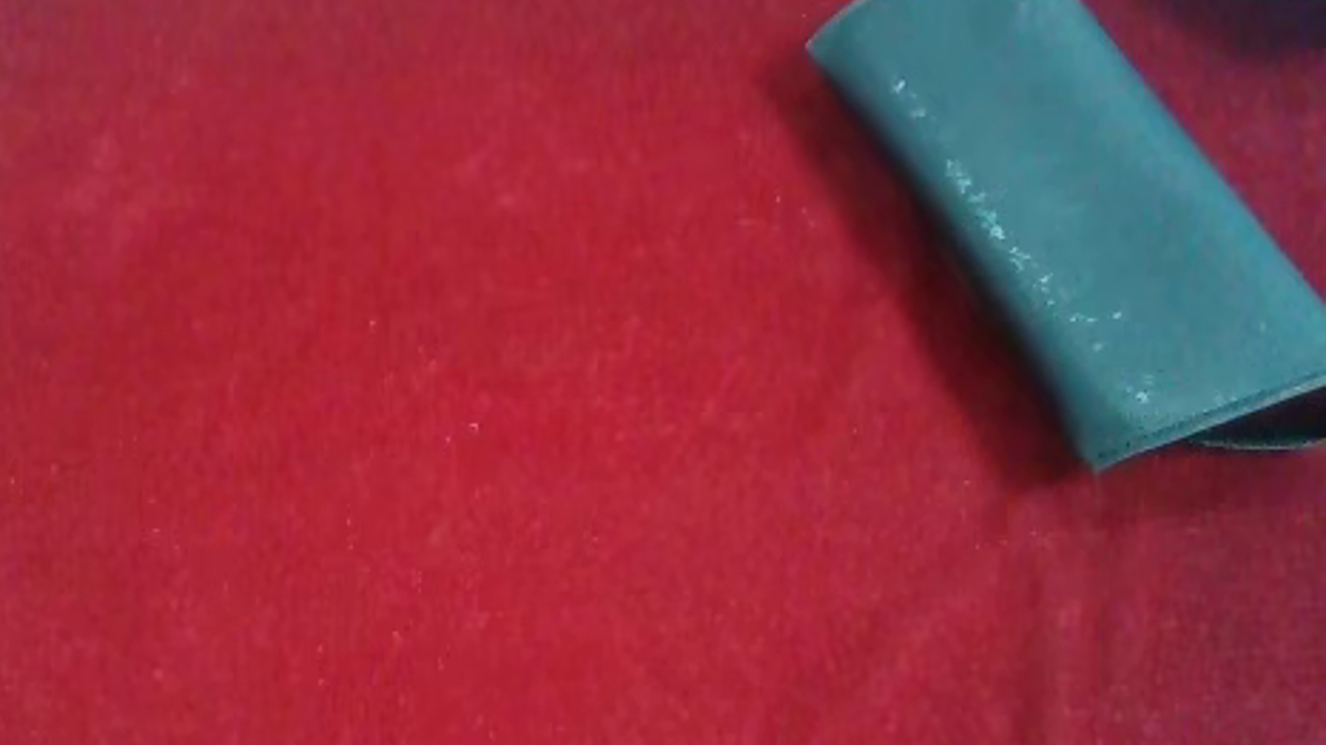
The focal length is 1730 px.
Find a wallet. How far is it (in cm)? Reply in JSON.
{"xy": [1071, 183], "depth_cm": 44.5}
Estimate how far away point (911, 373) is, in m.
0.455
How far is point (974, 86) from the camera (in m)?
0.467
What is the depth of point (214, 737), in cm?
39.8
